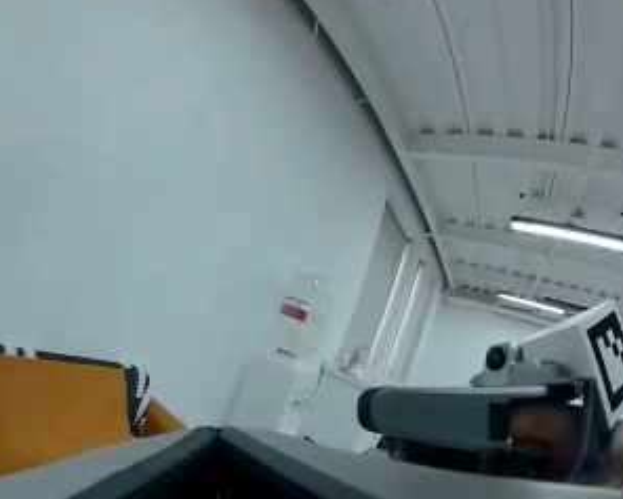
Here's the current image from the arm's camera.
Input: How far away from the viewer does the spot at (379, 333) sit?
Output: 175.3 inches
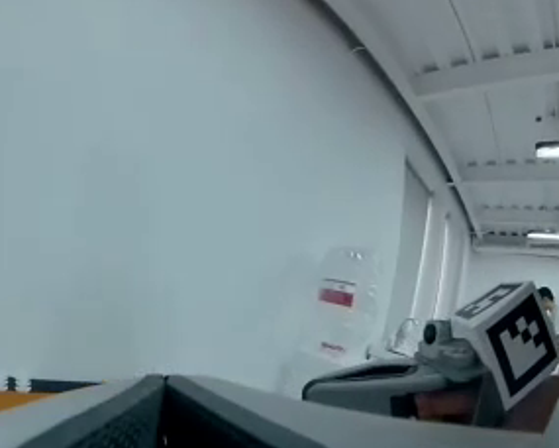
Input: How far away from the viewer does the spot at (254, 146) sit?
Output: 51.9 inches
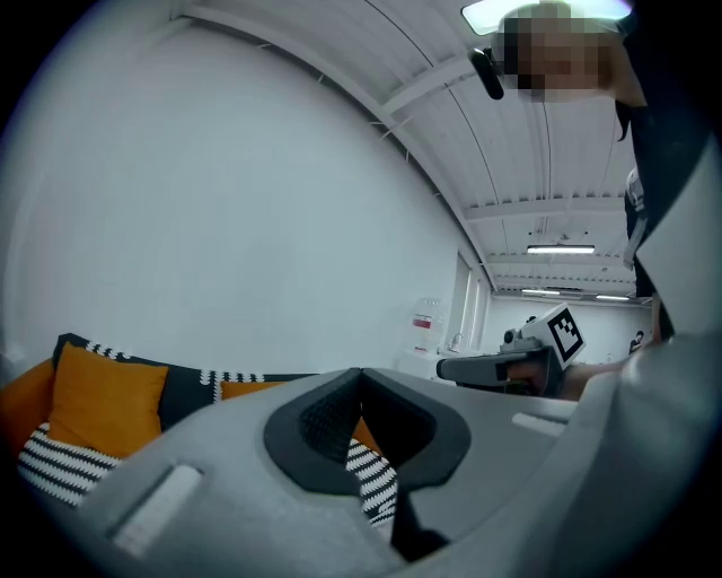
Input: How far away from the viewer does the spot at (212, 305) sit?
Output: 25.1 inches
